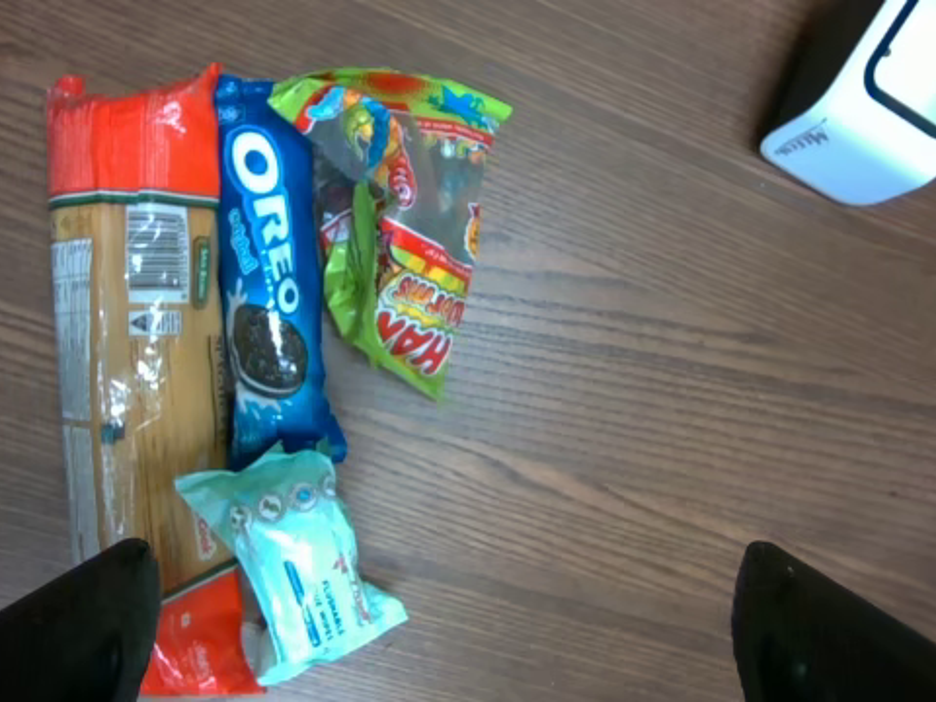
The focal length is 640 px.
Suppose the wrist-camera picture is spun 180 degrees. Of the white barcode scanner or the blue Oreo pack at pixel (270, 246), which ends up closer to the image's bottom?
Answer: the white barcode scanner
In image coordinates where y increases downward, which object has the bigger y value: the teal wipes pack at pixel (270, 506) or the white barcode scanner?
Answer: the teal wipes pack
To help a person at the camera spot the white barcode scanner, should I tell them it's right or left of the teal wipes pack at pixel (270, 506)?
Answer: right
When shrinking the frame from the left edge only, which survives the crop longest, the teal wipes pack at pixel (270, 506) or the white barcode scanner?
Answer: the white barcode scanner
